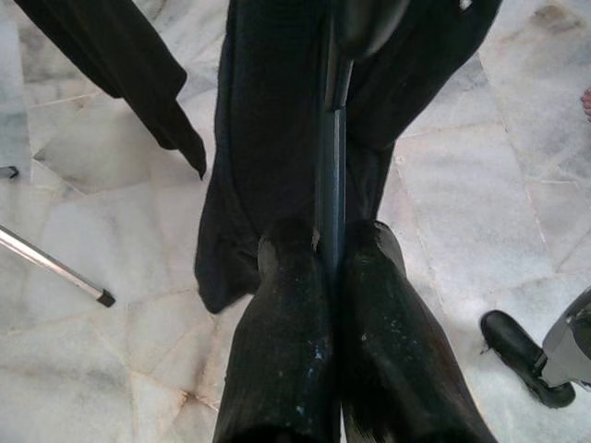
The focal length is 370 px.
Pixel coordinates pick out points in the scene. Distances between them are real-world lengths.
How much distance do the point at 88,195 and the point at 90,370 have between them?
397 millimetres

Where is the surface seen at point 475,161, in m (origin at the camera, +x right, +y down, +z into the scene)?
(0.402, -0.142, 0.834)

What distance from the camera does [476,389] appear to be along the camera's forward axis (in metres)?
0.679

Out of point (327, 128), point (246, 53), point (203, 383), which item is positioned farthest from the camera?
point (203, 383)

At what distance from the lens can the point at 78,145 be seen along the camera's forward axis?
36.71 inches

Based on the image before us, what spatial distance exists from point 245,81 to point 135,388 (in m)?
0.795

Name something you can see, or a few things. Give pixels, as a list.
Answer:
- black hanger (330,174)

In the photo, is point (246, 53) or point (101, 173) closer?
point (246, 53)

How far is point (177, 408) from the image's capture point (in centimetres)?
72.9

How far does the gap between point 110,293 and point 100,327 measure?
0.073 metres

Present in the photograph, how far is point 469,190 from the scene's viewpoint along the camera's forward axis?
81.1 cm

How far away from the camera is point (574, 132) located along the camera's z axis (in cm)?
83.4

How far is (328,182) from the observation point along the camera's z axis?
0.084 meters

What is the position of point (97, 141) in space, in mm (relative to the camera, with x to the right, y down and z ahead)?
(-499, -207, 932)

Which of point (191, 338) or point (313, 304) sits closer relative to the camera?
point (313, 304)

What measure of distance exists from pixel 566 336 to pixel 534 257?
332mm

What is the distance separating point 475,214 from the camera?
790 mm

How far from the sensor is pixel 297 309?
0.062m
